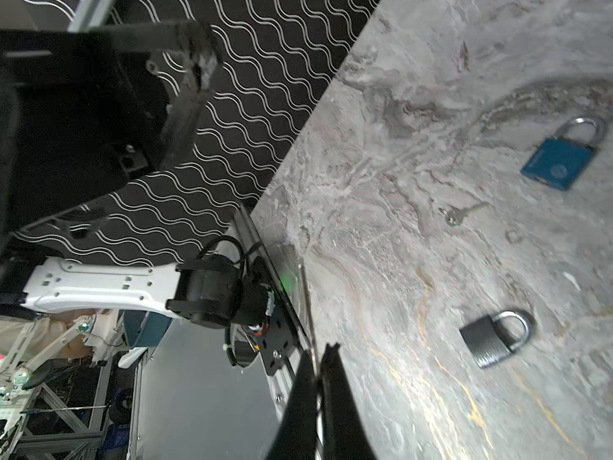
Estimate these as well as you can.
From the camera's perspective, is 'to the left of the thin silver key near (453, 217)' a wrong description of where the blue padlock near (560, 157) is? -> yes
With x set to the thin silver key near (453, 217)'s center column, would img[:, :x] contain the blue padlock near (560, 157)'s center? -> no
